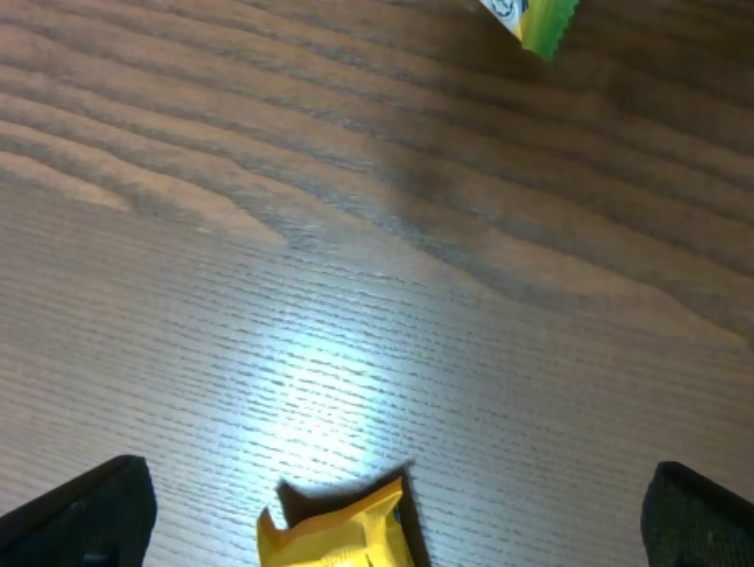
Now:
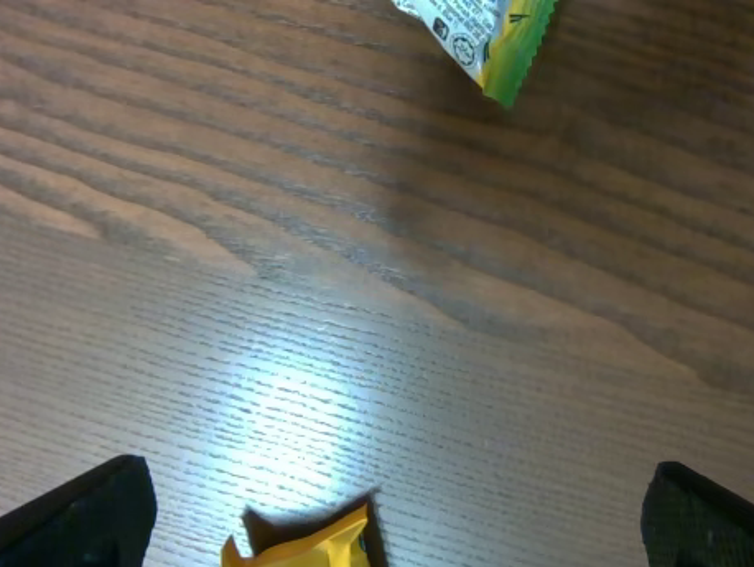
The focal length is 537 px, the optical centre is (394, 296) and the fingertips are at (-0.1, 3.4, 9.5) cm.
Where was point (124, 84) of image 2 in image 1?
[151, 52]
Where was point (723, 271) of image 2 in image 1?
out of view
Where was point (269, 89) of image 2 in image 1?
[297, 52]
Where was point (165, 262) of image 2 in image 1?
[196, 234]
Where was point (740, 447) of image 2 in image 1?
out of view
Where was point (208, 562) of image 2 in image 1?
[244, 534]
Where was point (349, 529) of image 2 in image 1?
[384, 502]
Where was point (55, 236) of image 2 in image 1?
[86, 209]
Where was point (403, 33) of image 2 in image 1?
out of view
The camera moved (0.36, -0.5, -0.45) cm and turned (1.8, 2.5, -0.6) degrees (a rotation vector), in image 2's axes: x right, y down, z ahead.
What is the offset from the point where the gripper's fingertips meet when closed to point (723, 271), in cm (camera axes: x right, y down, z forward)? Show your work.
In image 1: out of view, so can't triangulate
Depth by eye ≈ 17.9 cm
Right of the camera = (x - centre x) · depth / focal length = (723 - 394) · 17.9 / 537 = 11.0 cm
Down from the camera = (y - centre y) · depth / focal length = (271 - 296) · 17.9 / 537 = -0.8 cm
From the fingertips = (right, down, depth) - fingertips = (11.0, -0.8, 17.9) - (-0.1, 3.4, 9.5) = (11.1, -4.2, 8.4) cm
Would closing now pinch that exact spot? no
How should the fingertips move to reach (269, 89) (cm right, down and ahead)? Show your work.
In image 1: (297, 52)
Lens distortion: small
Without the rotation = (297, 52) rotated by (-1.8, -2.5, 0.6) degrees = (277, 69)
Parallax in y = 69 - 89 = -20 px
Pixels from centre = 69 - 296 = -227 px
Depth = (focal length · move down - pixels from centre · move ahead) / parallax = (537 · (-0.5) - (-227) · (-0.45)) / (-20) = (-268.5 - 102.15) / (-20) = -370.65 / (-20) = 18.5 cm
Right of the camera = (x - centre x) · depth / focal length = (269 - 394) · 18.5 / 537 = -4.3 cm
Down from the camera = (y - centre y) · depth / focal length = (89 - 296) · 18.5 / 537 = -7.1 cm
From the fingertips = (right, down, depth) - fingertips = (-4.3, -7.1, 18.5) - (-0.1, 3.4, 9.5) = (-4.2, -10.5, 9.0) cm
Would closing now pinch that exact spot? no
